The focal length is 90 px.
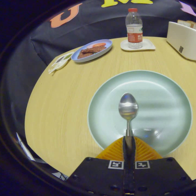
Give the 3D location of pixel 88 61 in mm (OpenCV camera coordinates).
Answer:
(-52, -162, 327)

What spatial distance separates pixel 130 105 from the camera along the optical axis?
5.98 inches

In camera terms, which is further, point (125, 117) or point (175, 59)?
point (175, 59)

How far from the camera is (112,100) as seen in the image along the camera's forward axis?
18.1cm

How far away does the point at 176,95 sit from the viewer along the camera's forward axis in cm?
12.3

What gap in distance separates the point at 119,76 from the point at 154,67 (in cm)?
11.9

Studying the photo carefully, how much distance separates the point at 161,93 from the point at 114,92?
0.10 meters

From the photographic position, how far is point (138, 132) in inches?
5.16

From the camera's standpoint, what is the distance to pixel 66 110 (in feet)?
0.77

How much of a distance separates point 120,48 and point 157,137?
390 millimetres

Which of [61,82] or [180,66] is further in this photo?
[61,82]

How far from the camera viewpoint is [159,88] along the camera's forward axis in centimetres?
15.0

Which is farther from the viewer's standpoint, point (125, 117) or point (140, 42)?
point (140, 42)

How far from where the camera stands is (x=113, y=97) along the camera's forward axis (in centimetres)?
18.5

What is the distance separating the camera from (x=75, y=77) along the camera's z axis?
0.29 meters

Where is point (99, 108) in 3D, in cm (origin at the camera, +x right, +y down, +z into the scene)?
(0.4, 2.4, 17.9)

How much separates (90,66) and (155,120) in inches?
11.11
